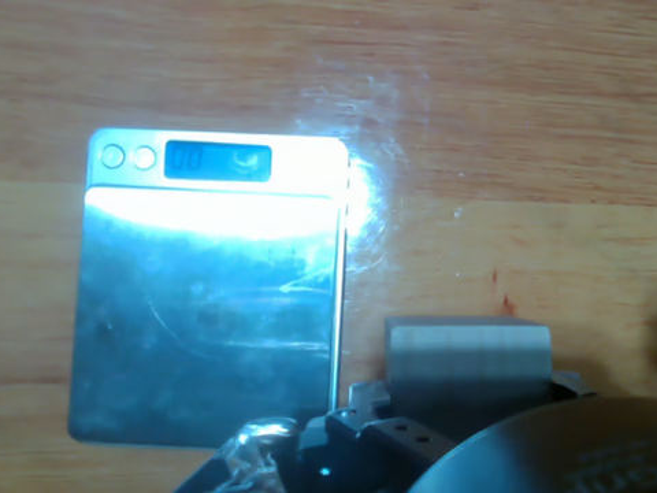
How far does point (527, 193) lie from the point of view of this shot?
25.8 centimetres
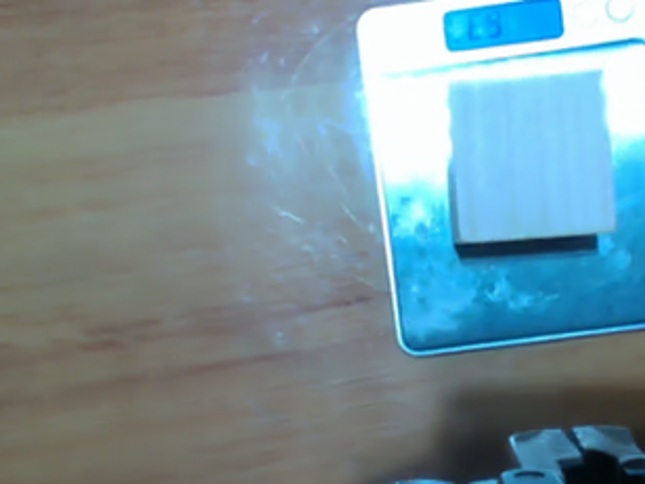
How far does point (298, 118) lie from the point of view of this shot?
35.9 centimetres
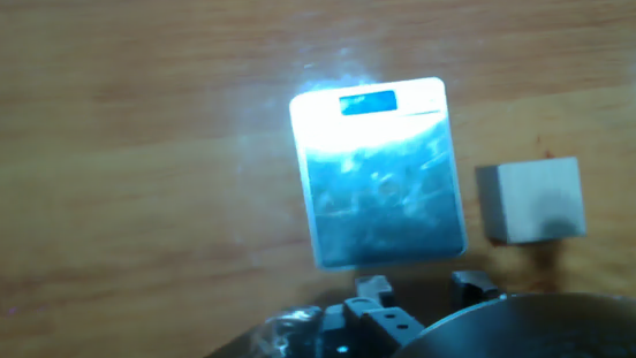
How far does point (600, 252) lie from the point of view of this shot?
36.7 centimetres
